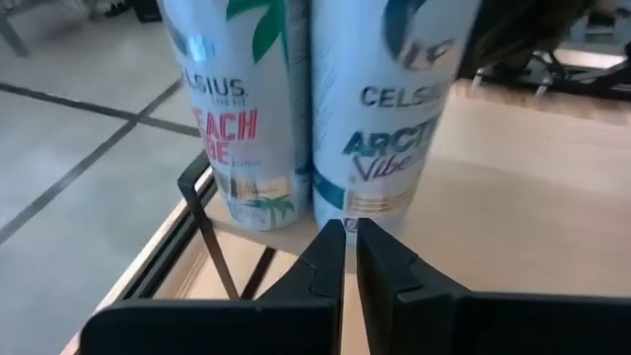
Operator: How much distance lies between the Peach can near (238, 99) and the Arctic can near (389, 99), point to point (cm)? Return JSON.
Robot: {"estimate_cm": 5.8}
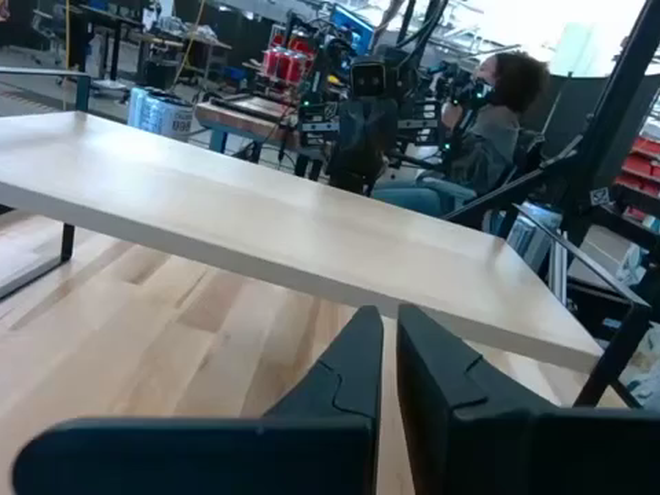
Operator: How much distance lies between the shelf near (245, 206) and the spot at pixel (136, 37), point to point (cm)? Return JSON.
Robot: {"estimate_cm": 599.2}
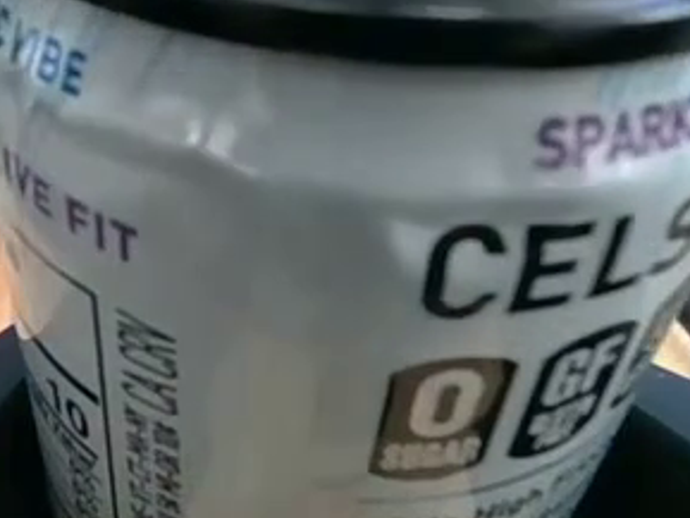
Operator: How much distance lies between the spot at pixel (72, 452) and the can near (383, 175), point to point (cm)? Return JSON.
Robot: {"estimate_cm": 4.1}
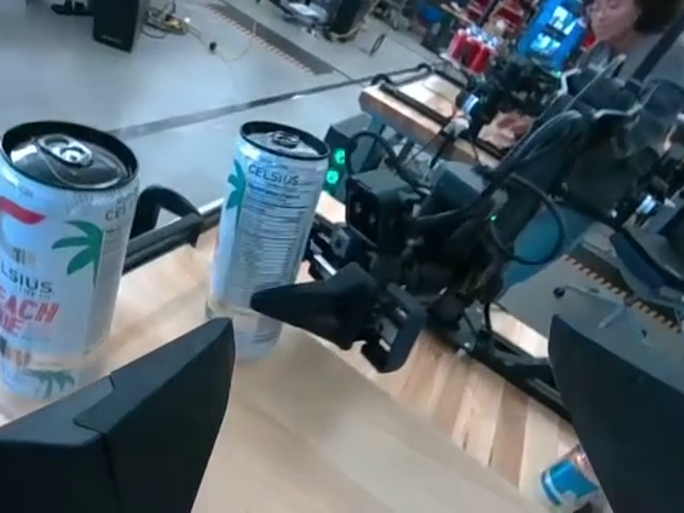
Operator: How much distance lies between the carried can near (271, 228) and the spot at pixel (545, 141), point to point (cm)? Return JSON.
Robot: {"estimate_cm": 30.6}
